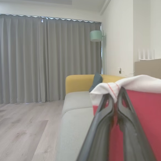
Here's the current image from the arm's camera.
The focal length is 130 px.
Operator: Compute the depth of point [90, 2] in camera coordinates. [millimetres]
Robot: Around 3223 millimetres.
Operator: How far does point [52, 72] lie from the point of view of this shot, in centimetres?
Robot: Around 363.2 centimetres.
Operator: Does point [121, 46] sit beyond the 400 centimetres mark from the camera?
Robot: no
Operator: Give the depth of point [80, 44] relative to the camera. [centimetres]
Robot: Its depth is about 365.2 centimetres.
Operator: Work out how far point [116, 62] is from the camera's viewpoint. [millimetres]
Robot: It's roughly 2454 millimetres from the lens.
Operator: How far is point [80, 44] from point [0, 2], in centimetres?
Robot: Looks like 198.1 centimetres.
